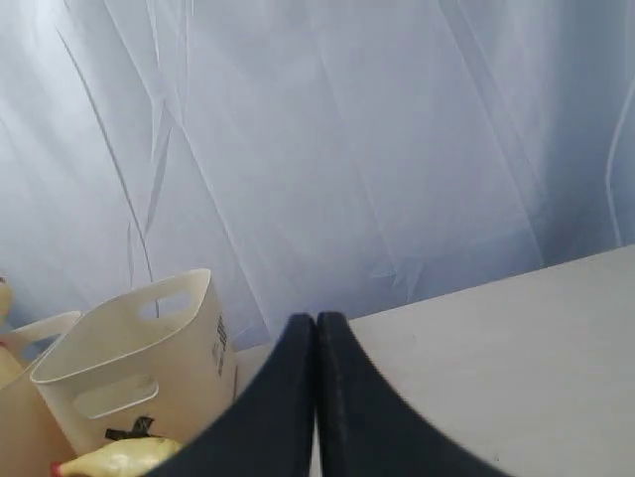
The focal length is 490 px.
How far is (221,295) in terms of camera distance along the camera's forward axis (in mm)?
860

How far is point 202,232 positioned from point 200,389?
13.57 inches

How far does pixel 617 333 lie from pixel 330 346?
1.636 ft

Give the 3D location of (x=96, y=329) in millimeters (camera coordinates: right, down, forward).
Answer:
(-291, 148, 656)

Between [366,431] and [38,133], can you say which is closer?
[366,431]

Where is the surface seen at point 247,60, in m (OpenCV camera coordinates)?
(-0.101, -0.236, 0.735)

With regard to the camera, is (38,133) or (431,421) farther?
(38,133)

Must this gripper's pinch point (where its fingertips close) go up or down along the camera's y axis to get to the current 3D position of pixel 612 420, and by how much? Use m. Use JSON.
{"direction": "down", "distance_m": 0.127}

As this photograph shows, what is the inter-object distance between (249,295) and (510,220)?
0.449 m

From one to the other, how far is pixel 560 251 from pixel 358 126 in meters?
0.375

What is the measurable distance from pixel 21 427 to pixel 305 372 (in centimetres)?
54.7

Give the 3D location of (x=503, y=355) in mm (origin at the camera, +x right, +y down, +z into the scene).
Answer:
(197, 143, 516)

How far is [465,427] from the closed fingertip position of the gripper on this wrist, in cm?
37.4

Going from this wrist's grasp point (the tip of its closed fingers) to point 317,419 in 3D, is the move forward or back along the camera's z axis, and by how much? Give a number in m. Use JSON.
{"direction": "back", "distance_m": 0.020}

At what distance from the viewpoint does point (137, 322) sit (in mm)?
709

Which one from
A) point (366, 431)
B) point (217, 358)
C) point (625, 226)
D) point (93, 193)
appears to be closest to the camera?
point (366, 431)

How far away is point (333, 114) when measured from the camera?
0.751m

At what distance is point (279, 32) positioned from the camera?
719mm

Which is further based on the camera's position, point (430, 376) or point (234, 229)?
point (234, 229)

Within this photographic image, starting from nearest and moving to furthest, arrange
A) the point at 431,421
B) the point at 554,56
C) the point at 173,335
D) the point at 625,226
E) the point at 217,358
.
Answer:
1. the point at 431,421
2. the point at 173,335
3. the point at 217,358
4. the point at 554,56
5. the point at 625,226

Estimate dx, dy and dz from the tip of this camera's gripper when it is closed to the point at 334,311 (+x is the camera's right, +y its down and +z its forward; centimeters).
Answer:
(3.2, 12.6, 71.5)

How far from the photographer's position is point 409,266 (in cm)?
80.5

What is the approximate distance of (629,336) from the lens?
48.0 cm

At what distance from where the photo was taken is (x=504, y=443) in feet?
1.327

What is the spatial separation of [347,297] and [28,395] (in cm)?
47.5

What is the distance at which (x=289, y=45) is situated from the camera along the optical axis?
724 mm

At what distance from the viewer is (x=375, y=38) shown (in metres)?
0.714
